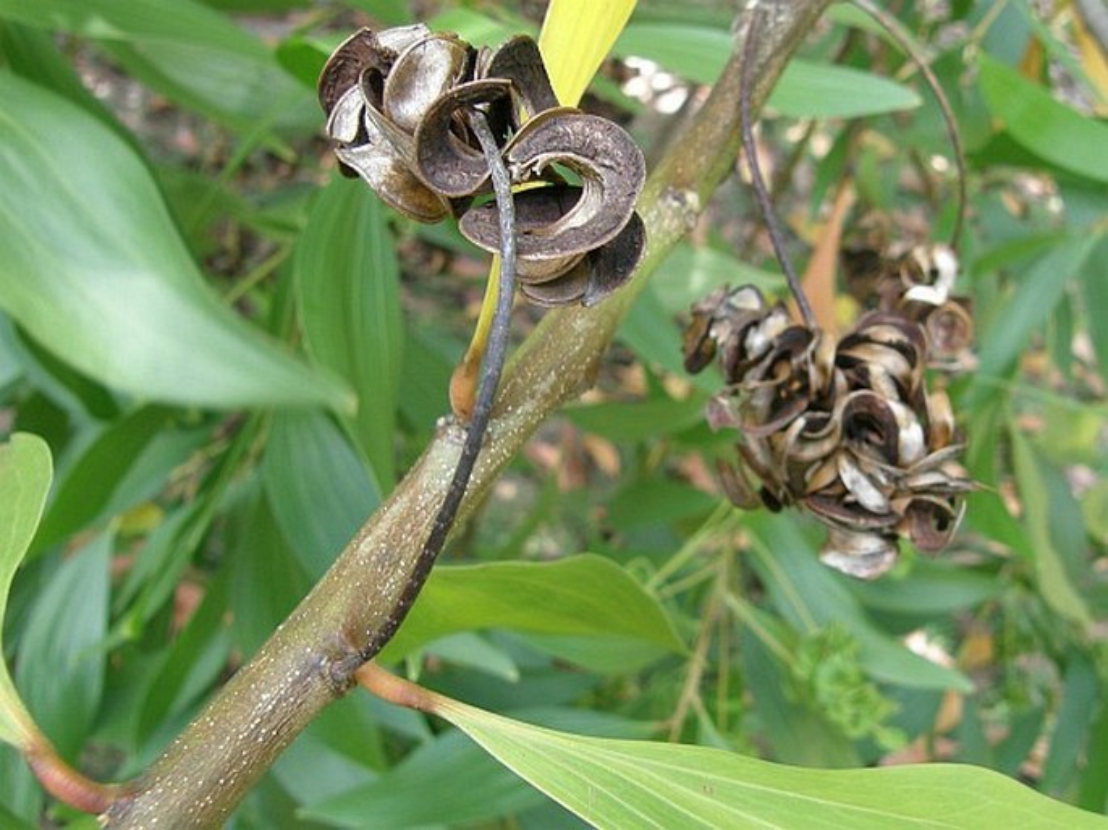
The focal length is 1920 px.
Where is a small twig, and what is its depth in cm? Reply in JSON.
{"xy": [486, 382], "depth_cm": 26.9}
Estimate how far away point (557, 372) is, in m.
0.32
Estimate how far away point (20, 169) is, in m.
0.32
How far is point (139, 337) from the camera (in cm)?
27.5
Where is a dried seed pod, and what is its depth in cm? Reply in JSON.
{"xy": [448, 162], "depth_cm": 27.3}
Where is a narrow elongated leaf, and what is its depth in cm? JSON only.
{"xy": [355, 308], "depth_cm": 43.8}
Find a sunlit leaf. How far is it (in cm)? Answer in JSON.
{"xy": [536, 602], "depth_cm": 35.6}
